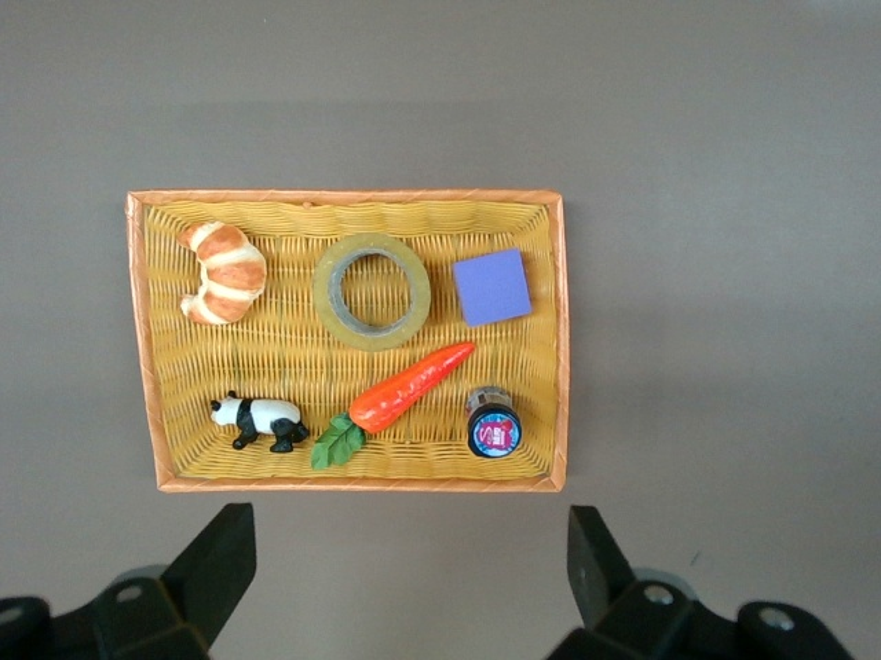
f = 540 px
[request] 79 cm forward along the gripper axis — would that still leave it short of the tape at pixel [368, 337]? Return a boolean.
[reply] False
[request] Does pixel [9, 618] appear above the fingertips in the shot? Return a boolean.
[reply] False.
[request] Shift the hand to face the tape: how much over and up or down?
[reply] Left by 6.3 cm / up by 3.0 cm.
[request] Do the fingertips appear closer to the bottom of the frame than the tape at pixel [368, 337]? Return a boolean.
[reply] True.
